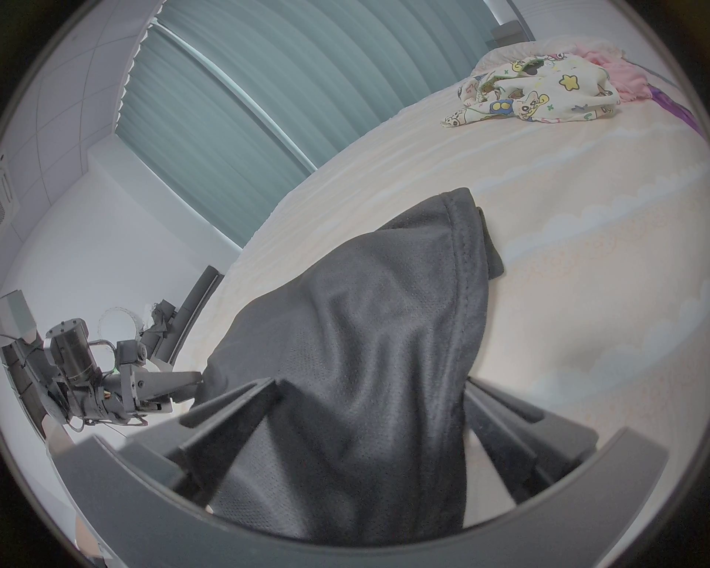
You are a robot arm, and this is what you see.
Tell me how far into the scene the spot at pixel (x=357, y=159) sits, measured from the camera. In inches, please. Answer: The spot at pixel (x=357, y=159) sits about 19.8 in away.
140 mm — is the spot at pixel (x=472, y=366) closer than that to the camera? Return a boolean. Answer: true
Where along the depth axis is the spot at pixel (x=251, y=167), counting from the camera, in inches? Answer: 58.3 in.
